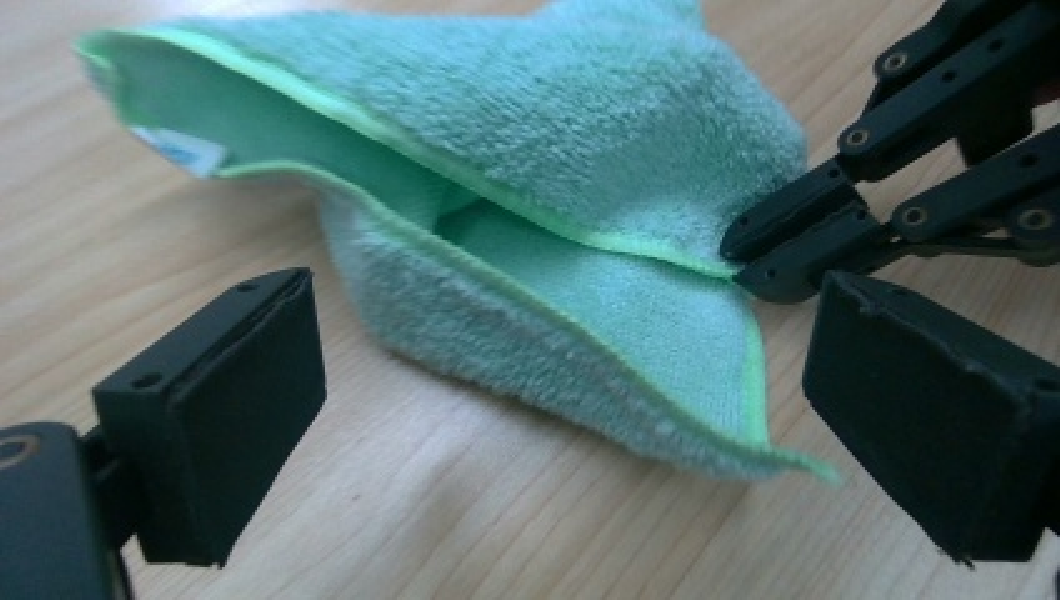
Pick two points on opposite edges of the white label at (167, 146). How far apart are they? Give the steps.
True span ≈ 2.6 cm
Opposite edges: (138, 137), (219, 164)
Span in pixels = √((219 - 138)² + (164 - 137)²) = 85 px
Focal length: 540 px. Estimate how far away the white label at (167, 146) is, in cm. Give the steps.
Depth = focal length × true span / span in pixels = 540 × 2.6 / 85 = 16.5 cm
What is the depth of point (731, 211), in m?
0.178
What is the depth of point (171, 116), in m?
0.159
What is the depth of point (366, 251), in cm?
14.8
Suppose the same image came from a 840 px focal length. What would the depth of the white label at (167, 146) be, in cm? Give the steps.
Depth = focal length × true span / span in pixels = 840 × 2.6 / 85 = 25.7 cm
